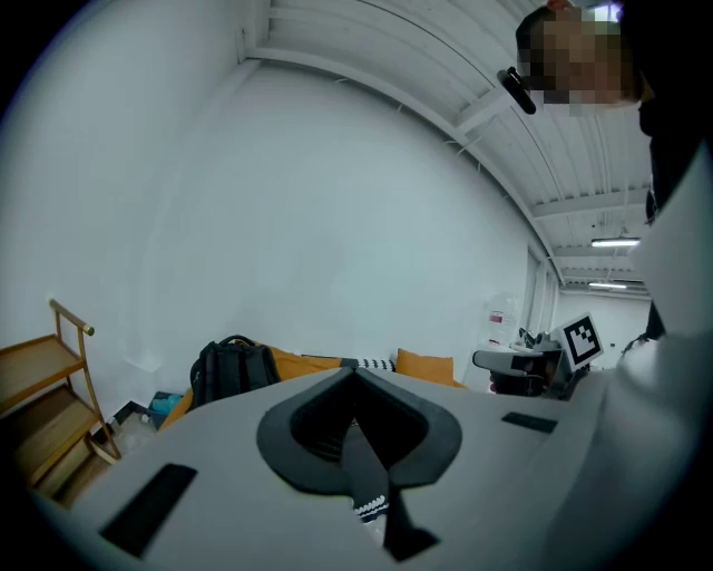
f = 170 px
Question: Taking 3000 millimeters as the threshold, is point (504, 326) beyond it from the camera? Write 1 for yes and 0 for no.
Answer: 0

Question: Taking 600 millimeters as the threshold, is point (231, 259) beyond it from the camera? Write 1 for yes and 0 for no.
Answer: 1

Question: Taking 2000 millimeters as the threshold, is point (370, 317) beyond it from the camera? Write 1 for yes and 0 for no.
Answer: 0

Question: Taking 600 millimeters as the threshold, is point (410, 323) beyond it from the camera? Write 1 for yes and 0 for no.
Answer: 1

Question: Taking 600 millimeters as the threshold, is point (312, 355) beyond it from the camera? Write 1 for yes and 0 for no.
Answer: 1

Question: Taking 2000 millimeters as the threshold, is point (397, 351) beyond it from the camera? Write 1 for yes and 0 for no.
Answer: 0

